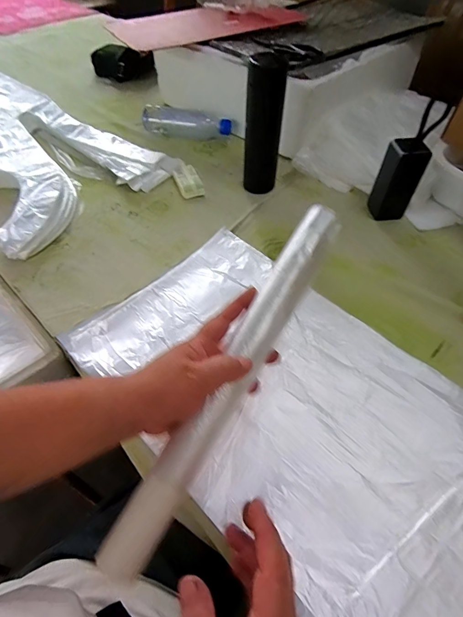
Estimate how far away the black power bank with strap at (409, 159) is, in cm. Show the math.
Endpoints: (432, 98), (380, 221)
Actual span ≈ 22.2 cm
Span in the image = √((432 − 380)² + (221 − 98)²) = 134 px
Focal length ≈ 350 px
Depth = focal length × actual span ÷ span in the image = 350 × 22.2 ÷ 134 = 58.0 cm
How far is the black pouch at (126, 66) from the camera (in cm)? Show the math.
Endpoints: (90, 55), (155, 68)
Actual span ≈ 20.0 cm
Span in the image = √((155 − 90)² + (68 − 55)²) = 66 px
Depth = focal length × actual span ÷ span in the image = 350 × 20.0 ÷ 66 = 106.1 cm
